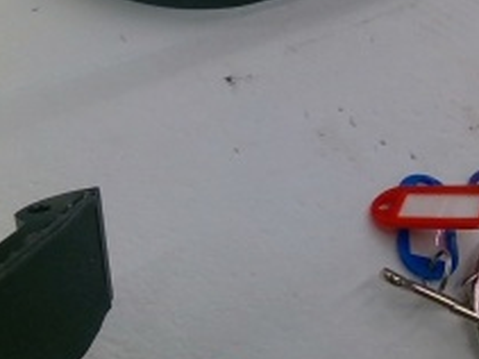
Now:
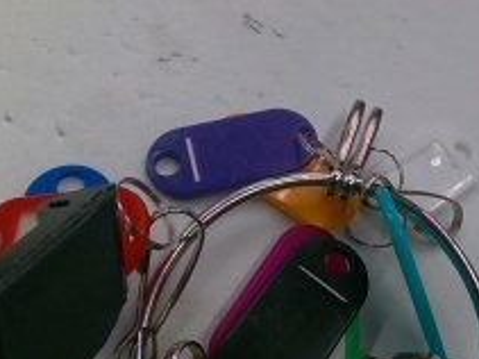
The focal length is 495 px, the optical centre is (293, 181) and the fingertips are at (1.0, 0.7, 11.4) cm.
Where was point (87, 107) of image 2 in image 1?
[428, 146]
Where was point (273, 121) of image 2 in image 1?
out of view
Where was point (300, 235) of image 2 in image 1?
out of view
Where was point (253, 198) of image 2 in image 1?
out of view
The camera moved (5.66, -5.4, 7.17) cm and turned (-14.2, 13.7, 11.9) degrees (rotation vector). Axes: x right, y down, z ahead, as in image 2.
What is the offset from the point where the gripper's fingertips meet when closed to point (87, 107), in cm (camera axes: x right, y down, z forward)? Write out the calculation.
Same point in image 1: (428, 146)
Lens distortion: small
Without the rotation = (428, 146) rotated by (14.2, -13.7, -11.9) degrees = (287, 6)
Parallax in x = 287 - 87 = 200 px
Pixels from centre = 287 - 293 = -6 px
Depth = (focal length * move right - pixels from centre * move ahead) / parallax = (495 * 5.66 - (-6) * 7.17) / 200 = (2801.7 - (-43.02)) / 200 = 2844.72 / 200 = 14.2 cm
Right of the camera = (x - centre x) * depth / focal length = (87 - 293) * 14.2 / 495 = -5.9 cm
Down from the camera = (y - centre y) * depth / focal length = (107 - 181) * 14.2 / 495 = -2.1 cm
Offset = (right, down, depth) - fingertips = (-5.9, -2.1, 14.2) - (1.0, 0.7, 11.4) = (-6.9, -2.8, 2.8) cm
Between the fingers? no
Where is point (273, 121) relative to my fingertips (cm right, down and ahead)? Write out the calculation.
Same point in image 1: out of view, so can't triangulate
Depth by eye: about 14.1 cm
Right of the camera = (x - centre x) * depth / focal length = (273 - 293) * 14.1 / 495 = -0.6 cm
Down from the camera = (y - centre y) * depth / focal length = (121 - 181) * 14.1 / 495 = -1.7 cm
Offset = (right, down, depth) - fingertips = (-0.6, -1.7, 14.1) - (1.0, 0.7, 11.4) = (-1.6, -2.4, 2.7) cm
Between the fingers? no
